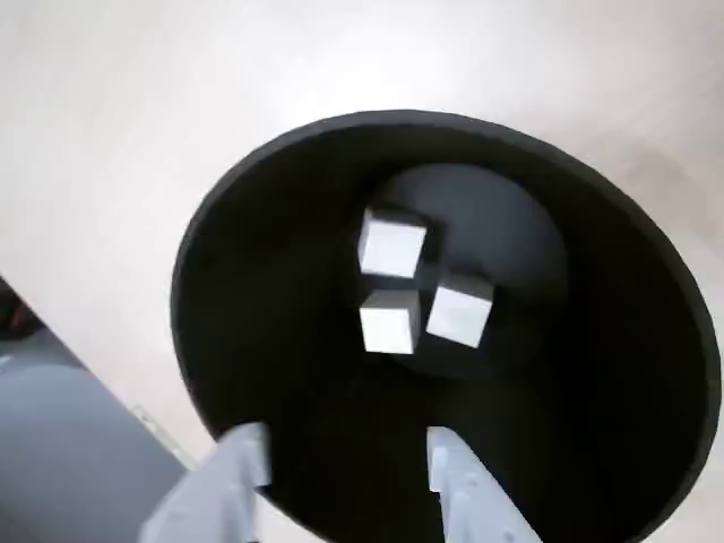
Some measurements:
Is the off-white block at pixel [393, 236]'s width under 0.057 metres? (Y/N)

Y

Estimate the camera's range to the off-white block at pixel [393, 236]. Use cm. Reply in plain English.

Along the camera's viewing axis, the off-white block at pixel [393, 236] is 18.9 centimetres out.

